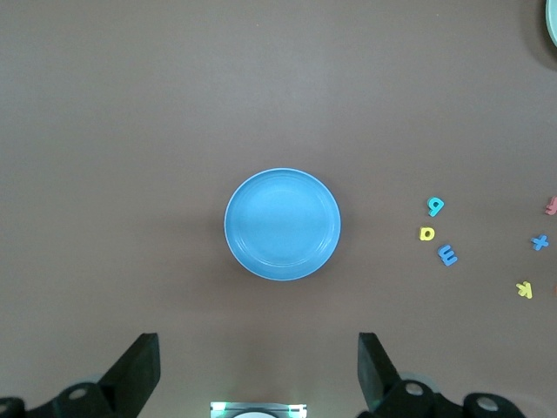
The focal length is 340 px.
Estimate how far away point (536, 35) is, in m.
0.544
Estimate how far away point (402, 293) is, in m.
0.634
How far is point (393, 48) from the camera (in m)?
0.543
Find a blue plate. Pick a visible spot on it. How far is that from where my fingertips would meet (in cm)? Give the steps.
Where the fingertips would meet: pixel (260, 340), depth ≈ 16.4 cm
Blue plate: pixel (283, 215), depth ≈ 59.1 cm
Ahead = object depth - fingertip depth = 59.1 - 16.4 = 42.7 cm
Right of the fingertips ≈ 1.4 cm
Down from the fingertips ≈ -5.8 cm
Distance = √(ahead² + right² + down²) = √(42.7² + 1.4² + (-5.8)²) = 43.1 cm
